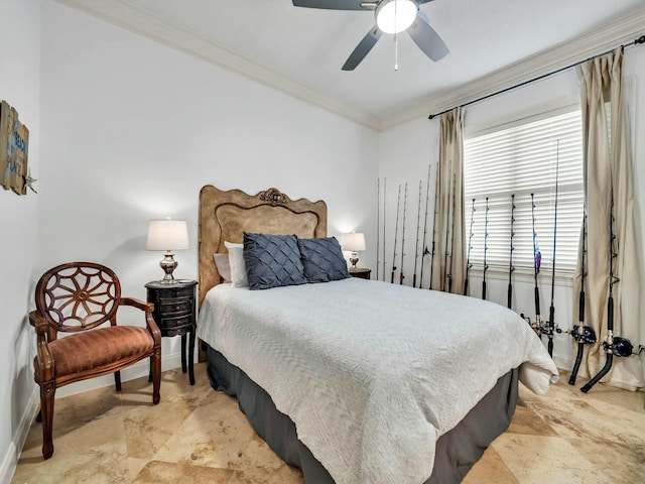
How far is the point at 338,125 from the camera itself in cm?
372

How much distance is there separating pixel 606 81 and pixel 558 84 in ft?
1.18

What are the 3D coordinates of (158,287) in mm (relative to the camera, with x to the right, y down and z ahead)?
(-1188, 333, 2047)

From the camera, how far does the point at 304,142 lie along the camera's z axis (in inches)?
133

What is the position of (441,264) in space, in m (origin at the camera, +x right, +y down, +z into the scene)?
(1.40, 0.27, 3.31)

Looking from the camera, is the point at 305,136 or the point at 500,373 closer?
the point at 500,373

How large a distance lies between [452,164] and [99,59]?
341 cm

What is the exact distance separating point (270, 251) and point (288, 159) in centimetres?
132

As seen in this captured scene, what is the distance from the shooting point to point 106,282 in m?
2.04

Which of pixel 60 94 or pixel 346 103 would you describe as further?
pixel 346 103

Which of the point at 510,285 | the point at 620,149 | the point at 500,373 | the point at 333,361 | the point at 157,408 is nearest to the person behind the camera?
the point at 333,361

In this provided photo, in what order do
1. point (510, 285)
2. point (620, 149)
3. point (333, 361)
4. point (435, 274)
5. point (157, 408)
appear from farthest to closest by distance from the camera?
point (435, 274), point (510, 285), point (620, 149), point (157, 408), point (333, 361)

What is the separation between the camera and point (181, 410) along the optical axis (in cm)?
182

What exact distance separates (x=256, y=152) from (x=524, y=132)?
2727 millimetres

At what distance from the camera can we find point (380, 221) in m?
4.20

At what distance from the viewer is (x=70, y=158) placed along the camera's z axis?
2.00 m

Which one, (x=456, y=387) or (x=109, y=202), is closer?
(x=456, y=387)

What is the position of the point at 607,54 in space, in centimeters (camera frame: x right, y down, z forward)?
(230, -151, 228)

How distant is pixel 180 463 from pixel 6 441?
760mm

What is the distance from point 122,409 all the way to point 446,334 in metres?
2.04

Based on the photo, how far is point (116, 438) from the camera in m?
1.56

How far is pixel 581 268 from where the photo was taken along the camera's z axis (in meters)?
2.37

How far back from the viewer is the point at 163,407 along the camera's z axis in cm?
185
